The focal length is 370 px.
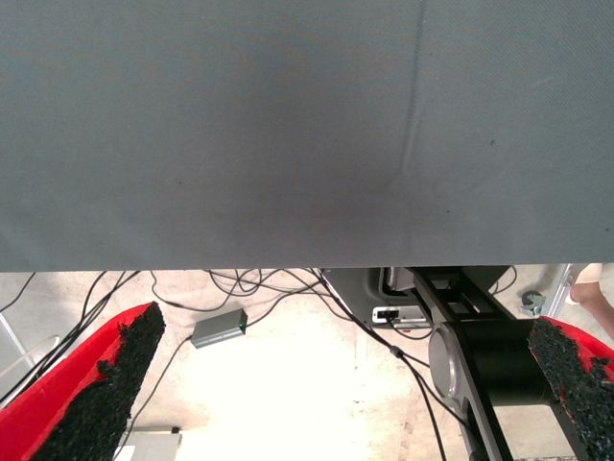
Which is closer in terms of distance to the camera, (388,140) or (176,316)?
(388,140)

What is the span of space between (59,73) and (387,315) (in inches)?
38.78

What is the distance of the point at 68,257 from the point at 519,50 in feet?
0.93

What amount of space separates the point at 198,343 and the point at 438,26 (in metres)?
1.51

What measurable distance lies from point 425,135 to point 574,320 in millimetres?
1660

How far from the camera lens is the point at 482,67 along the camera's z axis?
182 mm

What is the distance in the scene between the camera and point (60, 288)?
58.29 inches

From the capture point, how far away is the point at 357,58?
179 millimetres

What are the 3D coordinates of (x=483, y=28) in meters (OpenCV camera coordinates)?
(0.079, -0.096, 0.173)

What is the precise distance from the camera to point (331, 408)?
188.9 cm

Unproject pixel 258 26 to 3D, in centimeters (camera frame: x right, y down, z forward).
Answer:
(-2.5, -9.5, 17.0)

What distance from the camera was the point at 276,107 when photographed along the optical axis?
0.19 metres

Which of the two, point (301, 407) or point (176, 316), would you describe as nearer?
point (176, 316)

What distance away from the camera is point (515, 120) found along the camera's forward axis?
0.648 ft

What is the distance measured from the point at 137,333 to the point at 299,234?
6.10 inches

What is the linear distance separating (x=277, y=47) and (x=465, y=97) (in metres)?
0.10

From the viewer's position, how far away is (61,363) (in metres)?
0.07

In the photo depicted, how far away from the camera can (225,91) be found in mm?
186

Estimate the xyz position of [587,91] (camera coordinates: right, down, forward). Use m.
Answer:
(0.141, -0.073, 0.190)

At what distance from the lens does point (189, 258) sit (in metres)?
0.24

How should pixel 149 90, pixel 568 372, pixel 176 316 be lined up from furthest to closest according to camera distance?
pixel 176 316, pixel 149 90, pixel 568 372

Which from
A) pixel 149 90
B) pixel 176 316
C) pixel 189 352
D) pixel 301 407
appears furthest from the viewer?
pixel 301 407

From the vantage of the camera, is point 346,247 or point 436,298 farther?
point 436,298
